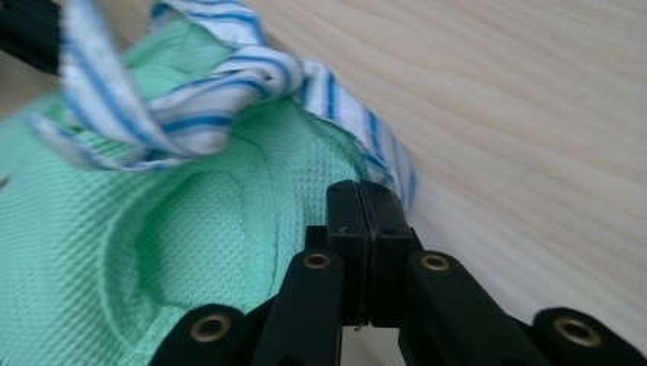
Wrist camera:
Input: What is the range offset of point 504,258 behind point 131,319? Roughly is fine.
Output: 30 millimeters
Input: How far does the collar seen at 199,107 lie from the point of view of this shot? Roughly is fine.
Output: 83 millimeters
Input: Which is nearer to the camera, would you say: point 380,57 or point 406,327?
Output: Point 406,327
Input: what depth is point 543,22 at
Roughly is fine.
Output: 161 millimeters
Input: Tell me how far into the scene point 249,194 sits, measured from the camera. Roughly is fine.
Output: 102 millimeters
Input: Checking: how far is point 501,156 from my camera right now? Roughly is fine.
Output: 132 millimeters
